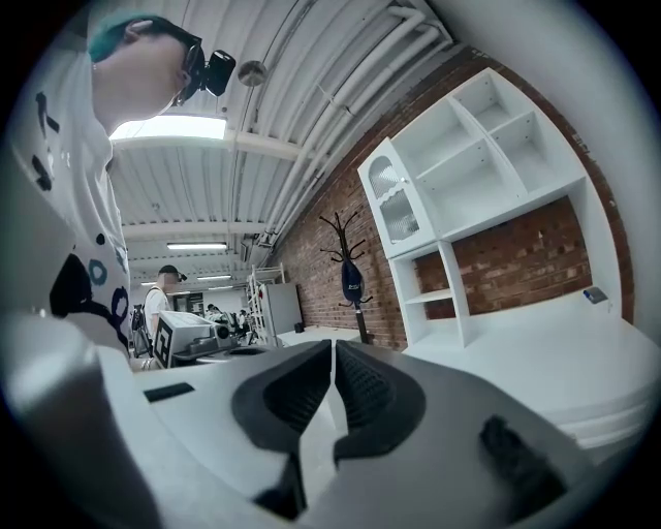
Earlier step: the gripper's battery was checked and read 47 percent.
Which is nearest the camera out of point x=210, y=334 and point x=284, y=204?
point x=210, y=334
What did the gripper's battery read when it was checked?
The battery read 47 percent.
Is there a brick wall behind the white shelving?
Yes, there is.
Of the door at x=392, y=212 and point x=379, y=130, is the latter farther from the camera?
Yes
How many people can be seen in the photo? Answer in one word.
Two
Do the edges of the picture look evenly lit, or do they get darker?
The corners fade to black, as in a fisheye view.
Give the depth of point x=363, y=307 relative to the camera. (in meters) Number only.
1.46
